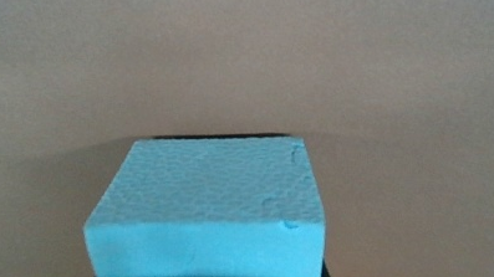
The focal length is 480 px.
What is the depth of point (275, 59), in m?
0.166
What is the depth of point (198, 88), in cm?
17.0
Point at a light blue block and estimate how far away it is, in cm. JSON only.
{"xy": [204, 231], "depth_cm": 11.7}
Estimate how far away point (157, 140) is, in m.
0.170
